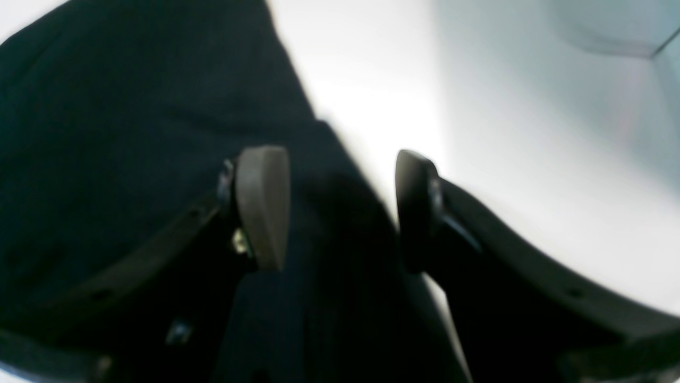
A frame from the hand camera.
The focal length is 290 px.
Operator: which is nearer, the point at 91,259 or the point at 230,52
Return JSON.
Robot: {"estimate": "point at 91,259"}
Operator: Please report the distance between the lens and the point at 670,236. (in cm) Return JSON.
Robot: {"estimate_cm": 13.4}
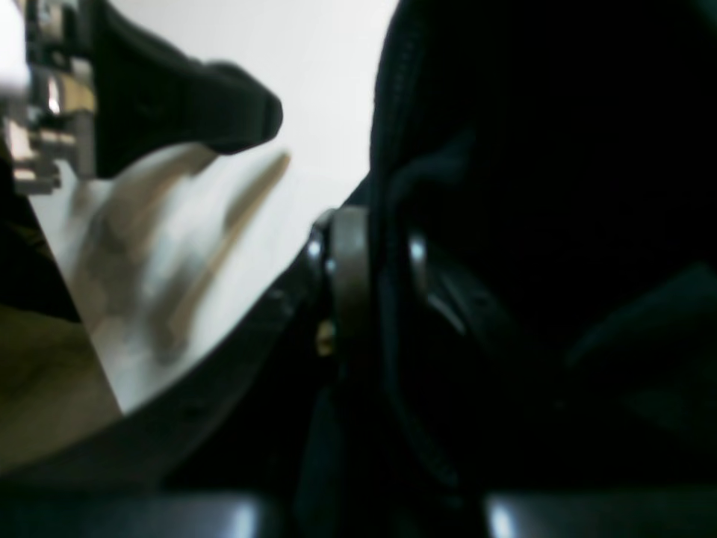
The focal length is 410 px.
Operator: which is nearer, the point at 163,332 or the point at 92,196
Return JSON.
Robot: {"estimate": "point at 163,332"}
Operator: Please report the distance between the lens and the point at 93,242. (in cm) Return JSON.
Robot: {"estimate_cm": 25.4}
